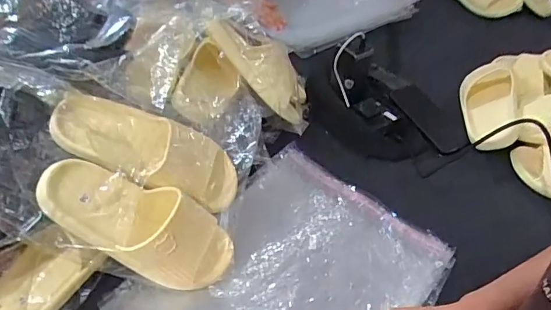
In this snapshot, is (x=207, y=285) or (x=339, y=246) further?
(x=339, y=246)

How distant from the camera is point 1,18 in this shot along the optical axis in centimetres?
60.5

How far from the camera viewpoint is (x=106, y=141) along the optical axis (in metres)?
0.604

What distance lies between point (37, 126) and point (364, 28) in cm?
84.2

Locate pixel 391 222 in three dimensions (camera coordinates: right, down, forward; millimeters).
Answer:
(178, 103, 703)

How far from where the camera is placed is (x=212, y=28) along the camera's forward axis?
2.255 feet

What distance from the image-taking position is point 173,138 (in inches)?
23.08

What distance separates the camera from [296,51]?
1.043 metres

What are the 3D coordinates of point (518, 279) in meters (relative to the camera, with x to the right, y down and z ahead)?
(0.239, 0.123, 0.453)

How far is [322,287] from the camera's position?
618 millimetres

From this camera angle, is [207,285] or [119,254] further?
[207,285]

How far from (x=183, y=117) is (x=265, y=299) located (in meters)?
0.278

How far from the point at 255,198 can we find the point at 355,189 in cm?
15.8

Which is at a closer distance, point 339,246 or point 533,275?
point 533,275

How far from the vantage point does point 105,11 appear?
66.6 cm

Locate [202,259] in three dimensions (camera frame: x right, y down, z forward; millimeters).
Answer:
(-95, 137, 600)

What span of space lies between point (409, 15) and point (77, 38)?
3.036 feet

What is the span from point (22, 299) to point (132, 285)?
0.140m

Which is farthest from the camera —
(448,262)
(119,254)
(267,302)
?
(448,262)

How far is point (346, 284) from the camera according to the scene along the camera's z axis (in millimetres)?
626

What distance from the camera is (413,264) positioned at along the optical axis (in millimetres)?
654

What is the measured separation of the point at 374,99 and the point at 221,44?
14.11 inches

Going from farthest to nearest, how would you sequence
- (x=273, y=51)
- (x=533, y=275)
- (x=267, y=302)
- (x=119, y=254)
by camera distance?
(x=273, y=51), (x=267, y=302), (x=119, y=254), (x=533, y=275)
